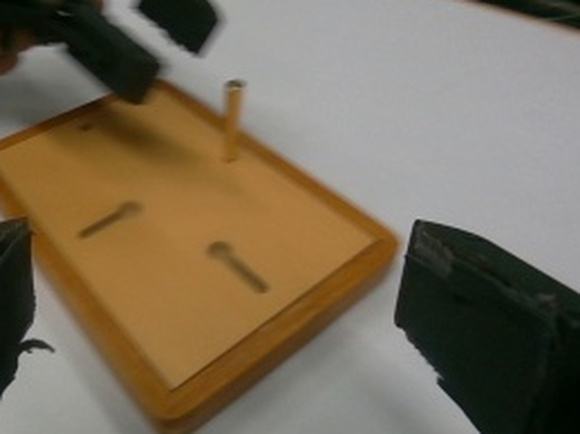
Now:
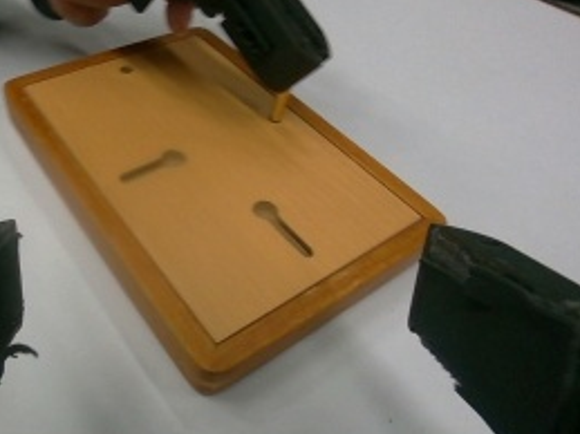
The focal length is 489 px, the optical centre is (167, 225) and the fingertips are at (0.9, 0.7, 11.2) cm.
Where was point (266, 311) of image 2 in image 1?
[221, 353]
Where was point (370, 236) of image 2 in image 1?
[325, 265]
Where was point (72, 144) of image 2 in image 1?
[33, 206]
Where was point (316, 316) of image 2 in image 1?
[272, 353]
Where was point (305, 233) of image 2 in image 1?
[260, 269]
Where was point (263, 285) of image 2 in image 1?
[217, 326]
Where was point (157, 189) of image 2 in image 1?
[115, 241]
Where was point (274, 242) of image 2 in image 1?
[228, 282]
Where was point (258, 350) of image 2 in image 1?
[214, 392]
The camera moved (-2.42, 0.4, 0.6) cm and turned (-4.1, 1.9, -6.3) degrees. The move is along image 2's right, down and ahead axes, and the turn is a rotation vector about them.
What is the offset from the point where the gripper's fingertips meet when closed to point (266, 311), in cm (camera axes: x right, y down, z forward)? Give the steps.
Same point in image 1: (221, 353)
Lens distortion: small
Corrected for the turn = (221, 353) rotated by (4.1, -1.9, 6.3) degrees = (192, 320)
Disparity in x = 192 - 266 = -74 px
Pixels from centre = 192 - 167 = 25 px
Depth = (focal length × move right - pixels from centre × move ahead) / disparity = (489 × (-2.42) - 25 × 0.6) / (-74) = (-1183.38 - 15) / (-74) = -1198.38 / (-74) = 16.2 cm
Right of the camera = (x - centre x) × depth / focal length = (266 - 167) × 16.2 / 489 = 3.3 cm
Down from the camera = (y - centre y) × depth / focal length = (311 - 225) × 16.2 / 489 = 2.8 cm
Offset = (right, down, depth) - fingertips = (3.3, 2.8, 16.2) - (0.9, 0.7, 11.2) = (2.4, 2.1, 5.0) cm
Between the fingers? no
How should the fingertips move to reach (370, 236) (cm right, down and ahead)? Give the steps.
Same point in image 1: (325, 265)
Lens distortion: small
Corrected for the turn = (325, 265) rotated by (4.1, -1.9, 6.3) degrees = (303, 246)
Disparity in x = 303 - 370 = -67 px
Pixels from centre = 303 - 167 = 136 px
Depth = (focal length × move right - pixels from centre × move ahead) / disparity = (489 × (-2.42) - 136 × 0.6) / (-67) = (-1183.38 - 81.6) / (-67) = -1264.98 / (-67) = 18.9 cm
Right of the camera = (x - centre x) × depth / focal length = (370 - 167) × 18.9 / 489 = 7.8 cm
Down from the camera = (y - centre y) × depth / focal length = (236 - 225) × 18.9 / 489 = 0.4 cm
Offset = (right, down, depth) - fingertips = (7.8, 0.4, 18.9) - (0.9, 0.7, 11.2) = (6.9, -0.3, 7.7) cm
Between the fingers? no
